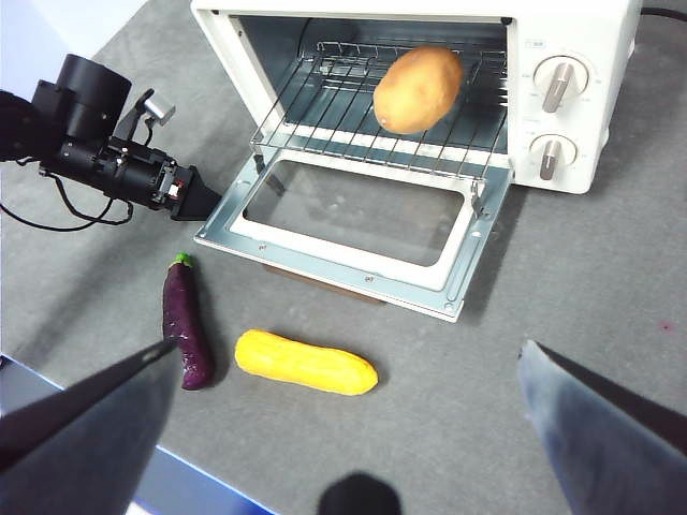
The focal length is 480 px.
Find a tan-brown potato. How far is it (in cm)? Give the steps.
Location: (419, 88)
Edge pixels: (389, 132), (447, 48)
Size in pixels = √((447 − 389)² + (132 − 48)²) = 102 px
Actual size ≈ 8.6 cm
Depth = focal length × actual size ÷ size in pixels = 480 × 8.6 ÷ 102 = 40.5 cm
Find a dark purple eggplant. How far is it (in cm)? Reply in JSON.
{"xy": [185, 320], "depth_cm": 46.8}
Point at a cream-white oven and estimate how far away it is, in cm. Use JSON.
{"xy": [585, 129], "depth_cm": 37.7}
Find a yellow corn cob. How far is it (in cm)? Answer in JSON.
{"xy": [306, 364], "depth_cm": 41.3}
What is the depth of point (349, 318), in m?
0.47
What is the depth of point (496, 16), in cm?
32.7
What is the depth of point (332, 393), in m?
0.43
